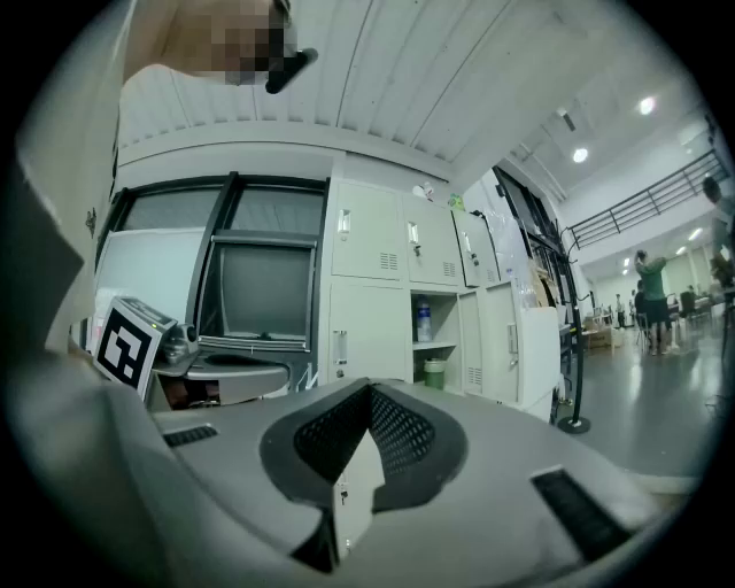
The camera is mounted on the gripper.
Question: Which one is deeper in the image, point (280, 249) or the green tub seen at (434, 373)? Format: JSON
Answer: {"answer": "point (280, 249)"}

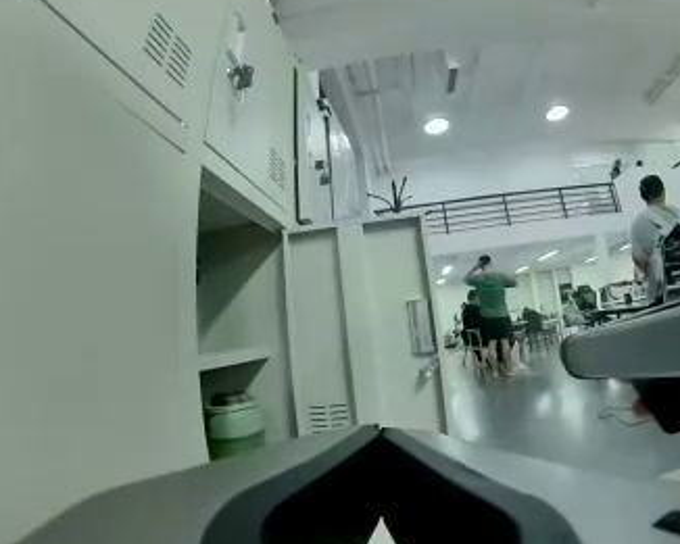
Question: Which one is deeper in the image, point (476, 169) or the green container seen at (236, 419)? Format: JSON
Answer: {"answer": "point (476, 169)"}

